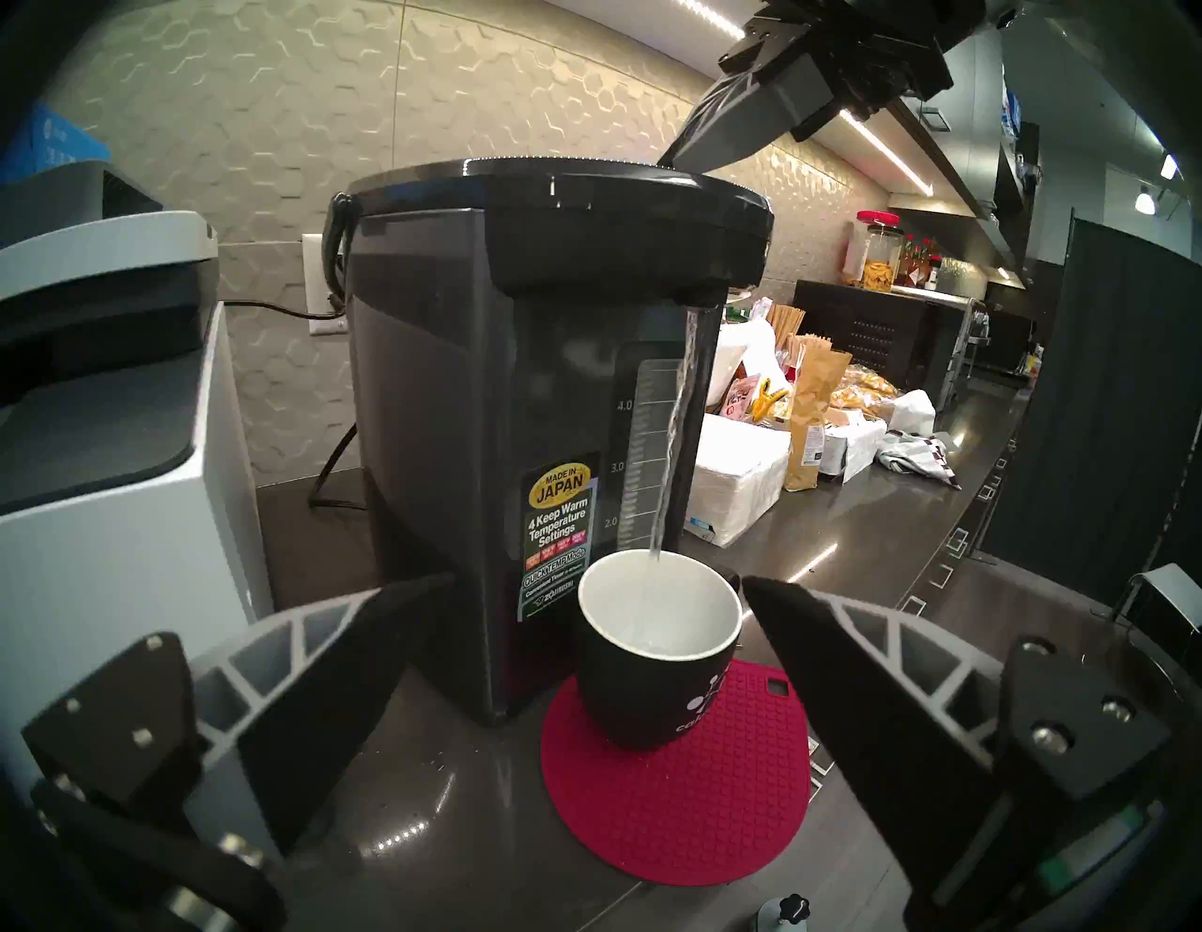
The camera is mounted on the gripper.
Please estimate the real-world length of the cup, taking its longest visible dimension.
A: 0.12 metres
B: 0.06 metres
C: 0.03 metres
A
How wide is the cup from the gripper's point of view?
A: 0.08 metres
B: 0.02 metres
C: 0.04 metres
A
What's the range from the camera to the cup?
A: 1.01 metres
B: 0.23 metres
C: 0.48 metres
B
